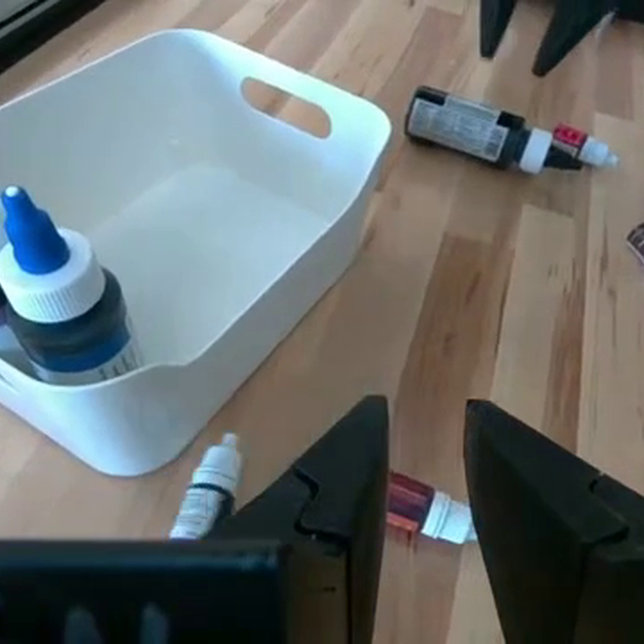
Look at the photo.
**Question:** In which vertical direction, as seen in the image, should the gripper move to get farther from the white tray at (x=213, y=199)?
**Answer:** Down.

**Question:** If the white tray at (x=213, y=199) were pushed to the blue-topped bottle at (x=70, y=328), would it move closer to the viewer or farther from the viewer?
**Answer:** Closer.

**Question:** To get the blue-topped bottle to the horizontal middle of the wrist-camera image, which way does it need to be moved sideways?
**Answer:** Right.

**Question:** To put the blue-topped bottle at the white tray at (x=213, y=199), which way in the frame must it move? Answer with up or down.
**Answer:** Up.

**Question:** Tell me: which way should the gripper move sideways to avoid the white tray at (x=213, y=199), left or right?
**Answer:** Right.

